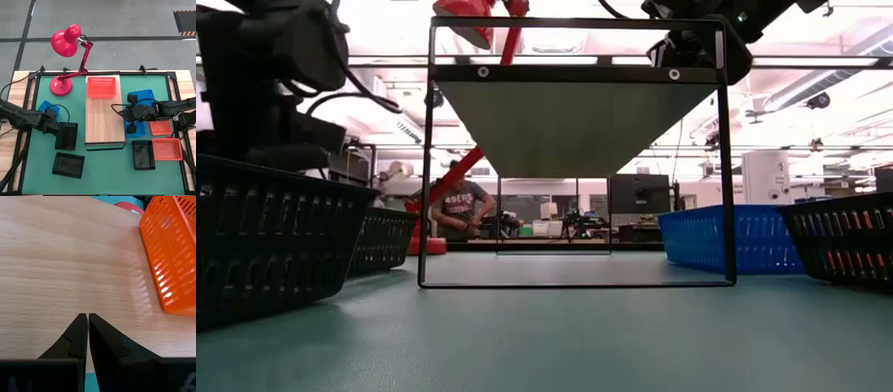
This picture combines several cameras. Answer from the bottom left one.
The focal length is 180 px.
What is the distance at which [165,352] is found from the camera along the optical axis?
0.16 m

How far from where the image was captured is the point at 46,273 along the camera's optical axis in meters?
0.13

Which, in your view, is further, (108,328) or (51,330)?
(51,330)

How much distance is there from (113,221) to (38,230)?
9.7 cm

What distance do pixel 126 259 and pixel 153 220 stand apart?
0.189 feet

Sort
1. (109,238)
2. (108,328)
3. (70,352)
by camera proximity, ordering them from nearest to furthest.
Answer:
(70,352) → (108,328) → (109,238)

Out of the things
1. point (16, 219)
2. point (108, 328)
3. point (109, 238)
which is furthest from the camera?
point (109, 238)

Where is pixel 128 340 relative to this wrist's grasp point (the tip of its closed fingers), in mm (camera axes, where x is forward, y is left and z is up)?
(-38, -15, 0)

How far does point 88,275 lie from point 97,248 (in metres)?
0.04

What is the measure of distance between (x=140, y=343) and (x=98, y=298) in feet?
0.16

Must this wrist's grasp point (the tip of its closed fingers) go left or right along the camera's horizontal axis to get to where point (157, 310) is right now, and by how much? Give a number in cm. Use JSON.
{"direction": "right", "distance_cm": 5.9}

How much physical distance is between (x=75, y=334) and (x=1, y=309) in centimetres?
5.8

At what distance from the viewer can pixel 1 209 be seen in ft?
0.45

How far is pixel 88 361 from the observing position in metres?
0.12

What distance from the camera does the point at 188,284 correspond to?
6.10 inches

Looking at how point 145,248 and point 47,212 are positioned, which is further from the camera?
point 145,248

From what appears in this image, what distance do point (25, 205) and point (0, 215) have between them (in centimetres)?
2.8

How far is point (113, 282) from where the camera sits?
0.16 meters

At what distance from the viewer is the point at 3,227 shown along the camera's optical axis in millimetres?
131

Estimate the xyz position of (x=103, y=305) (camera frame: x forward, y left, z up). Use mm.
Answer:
(146, -4, -9)

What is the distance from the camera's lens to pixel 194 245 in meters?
0.15

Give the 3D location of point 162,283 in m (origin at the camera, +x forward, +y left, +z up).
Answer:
(0.183, -0.062, 0.010)

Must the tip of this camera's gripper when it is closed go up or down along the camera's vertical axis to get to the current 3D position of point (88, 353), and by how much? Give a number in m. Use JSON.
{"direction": "down", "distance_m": 0.022}

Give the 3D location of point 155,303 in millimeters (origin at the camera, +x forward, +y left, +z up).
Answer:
(179, -54, -9)

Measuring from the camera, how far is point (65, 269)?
0.14m

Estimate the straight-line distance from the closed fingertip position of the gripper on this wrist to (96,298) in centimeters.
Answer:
3.9

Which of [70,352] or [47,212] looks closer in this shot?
[70,352]
